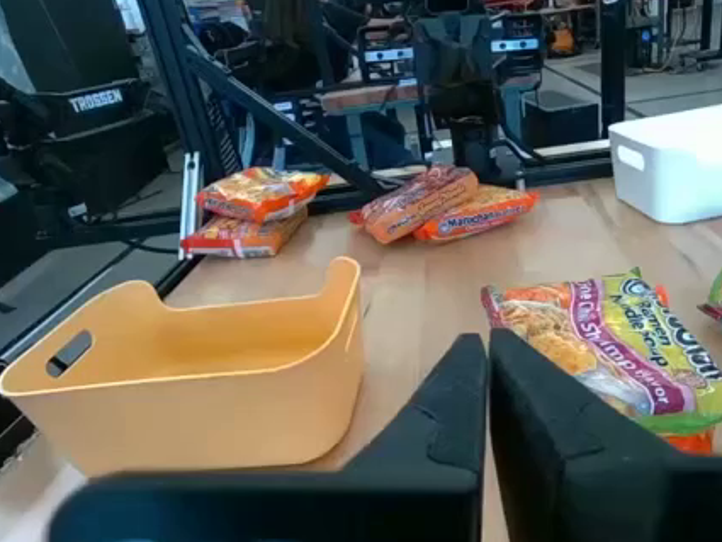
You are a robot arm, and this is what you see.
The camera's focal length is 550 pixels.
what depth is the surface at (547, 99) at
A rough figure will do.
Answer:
Approximately 285 cm
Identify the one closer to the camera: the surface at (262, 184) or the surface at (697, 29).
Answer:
The surface at (262, 184)
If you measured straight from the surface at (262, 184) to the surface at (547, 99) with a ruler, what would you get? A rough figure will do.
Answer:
Approximately 257 cm
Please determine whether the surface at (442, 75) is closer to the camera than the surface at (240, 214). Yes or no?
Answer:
Yes
